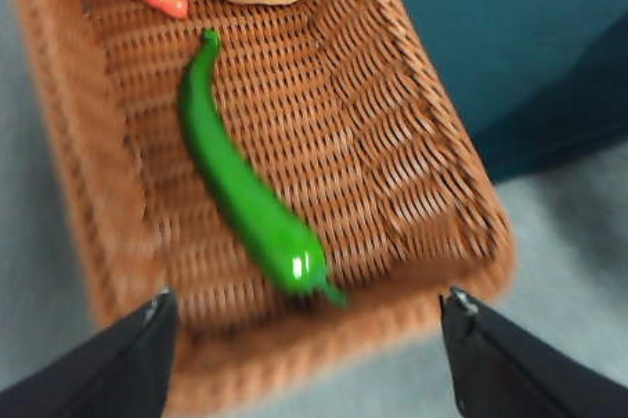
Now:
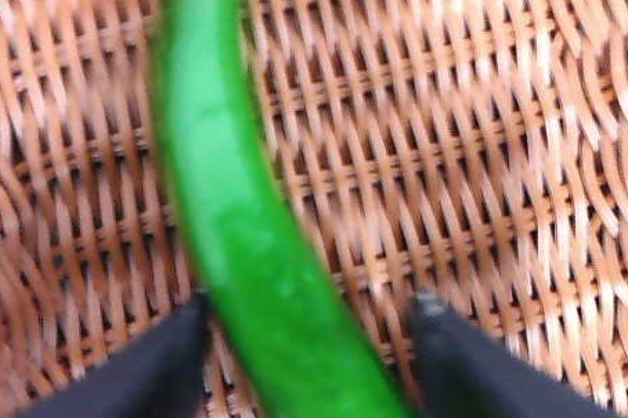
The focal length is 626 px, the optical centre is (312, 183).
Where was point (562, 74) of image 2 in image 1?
[342, 112]
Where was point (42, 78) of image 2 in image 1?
[119, 115]
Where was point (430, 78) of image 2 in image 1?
[285, 114]
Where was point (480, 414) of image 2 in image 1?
on the gripper
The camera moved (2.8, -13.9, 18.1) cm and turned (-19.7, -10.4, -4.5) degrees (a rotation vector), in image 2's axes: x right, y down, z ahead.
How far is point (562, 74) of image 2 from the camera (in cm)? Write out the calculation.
Same point in image 1: (342, 112)
Lens distortion: small
With the camera's turn undone = (342, 112) rotated by (19.7, 10.4, 4.5) degrees = (485, -123)
Shift in y = -123 - 74 = -197 px
Pixels from centre = -123 - 183 = -306 px
Depth = (focal length * move down - pixels from centre * move ahead) / shift = (626 * (-13.9) - (-306) * 18.1) / (-197) = (-8701.4 - (-5538.6)) / (-197) = -3162.8 / (-197) = 16.1 cm
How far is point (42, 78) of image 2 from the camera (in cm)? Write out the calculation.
Same point in image 1: (119, 115)
Lens distortion: small
With the camera's turn undone = (119, 115) rotated by (19.7, 10.4, 4.5) degrees = (240, -126)
Shift in y = -126 - 78 = -204 px
Pixels from centre = -126 - 183 = -309 px
Depth = (focal length * move down - pixels from centre * move ahead) / shift = (626 * (-13.9) - (-309) * 18.1) / (-204) = (-8701.4 - (-5592.9)) / (-204) = -3108.5 / (-204) = 15.2 cm
